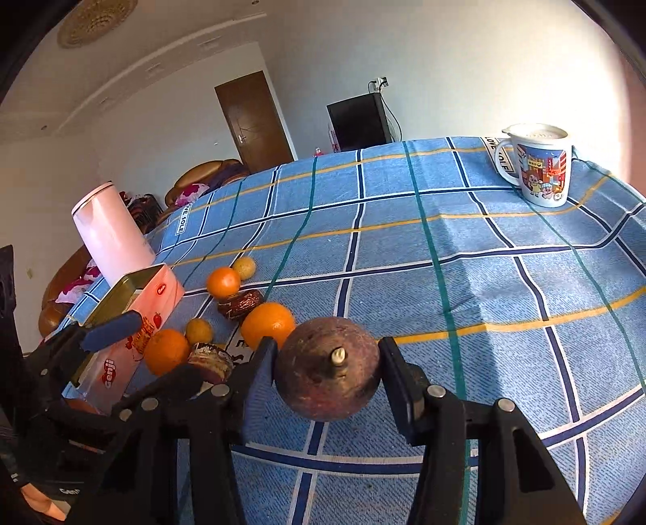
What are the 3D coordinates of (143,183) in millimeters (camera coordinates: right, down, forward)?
(-3137, -1636, 3187)

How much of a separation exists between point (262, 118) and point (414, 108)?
344.1cm

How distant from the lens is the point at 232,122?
3440 mm

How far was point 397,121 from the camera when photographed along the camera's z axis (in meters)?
1.378

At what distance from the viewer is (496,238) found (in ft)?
0.645

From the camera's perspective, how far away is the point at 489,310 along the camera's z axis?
0.461 feet

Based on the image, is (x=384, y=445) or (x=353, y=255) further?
(x=353, y=255)

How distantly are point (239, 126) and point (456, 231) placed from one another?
14.765ft

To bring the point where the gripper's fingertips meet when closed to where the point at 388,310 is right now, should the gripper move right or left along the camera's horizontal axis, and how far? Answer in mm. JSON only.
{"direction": "right", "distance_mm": 44}

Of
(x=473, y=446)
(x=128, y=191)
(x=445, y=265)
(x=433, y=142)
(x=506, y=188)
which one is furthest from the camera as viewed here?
(x=128, y=191)

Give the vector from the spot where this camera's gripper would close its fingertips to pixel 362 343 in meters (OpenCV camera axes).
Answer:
(0.014, -0.010, -0.030)

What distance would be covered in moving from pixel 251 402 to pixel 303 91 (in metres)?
3.317

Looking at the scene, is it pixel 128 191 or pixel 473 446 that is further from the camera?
pixel 128 191

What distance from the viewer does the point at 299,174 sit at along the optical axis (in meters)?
0.396

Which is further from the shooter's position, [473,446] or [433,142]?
[433,142]

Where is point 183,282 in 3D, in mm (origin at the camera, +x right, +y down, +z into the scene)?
(-201, 6, 310)

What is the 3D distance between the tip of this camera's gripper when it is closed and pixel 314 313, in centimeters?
6.8

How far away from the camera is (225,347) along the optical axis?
0.628 ft

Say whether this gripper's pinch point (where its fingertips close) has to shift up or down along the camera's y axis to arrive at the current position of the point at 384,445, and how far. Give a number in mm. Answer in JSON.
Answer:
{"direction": "down", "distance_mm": 48}

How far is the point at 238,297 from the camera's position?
0.198 metres

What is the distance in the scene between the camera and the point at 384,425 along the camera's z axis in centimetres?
11.2

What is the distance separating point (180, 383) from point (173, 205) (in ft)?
12.724

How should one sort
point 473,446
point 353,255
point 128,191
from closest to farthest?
point 473,446 < point 353,255 < point 128,191

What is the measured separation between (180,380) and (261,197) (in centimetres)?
36.7

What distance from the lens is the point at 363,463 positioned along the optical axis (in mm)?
98

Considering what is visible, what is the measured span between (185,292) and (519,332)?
35.5cm

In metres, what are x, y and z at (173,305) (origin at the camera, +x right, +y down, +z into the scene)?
(-0.190, 0.034, 0.266)
